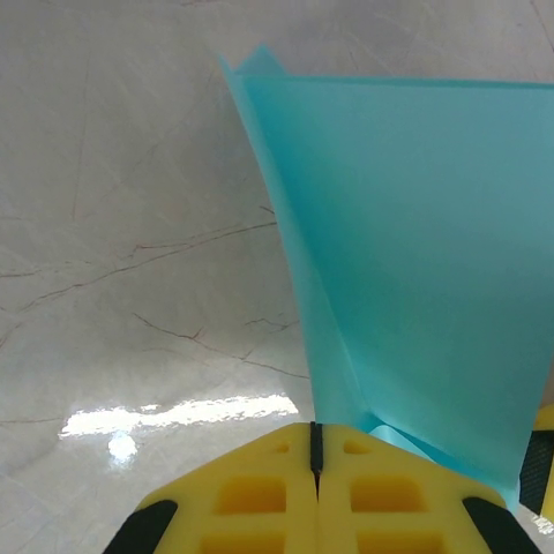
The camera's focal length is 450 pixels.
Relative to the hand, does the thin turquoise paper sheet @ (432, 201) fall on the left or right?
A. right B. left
A

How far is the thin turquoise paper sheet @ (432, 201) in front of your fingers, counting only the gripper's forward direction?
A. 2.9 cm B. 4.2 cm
A

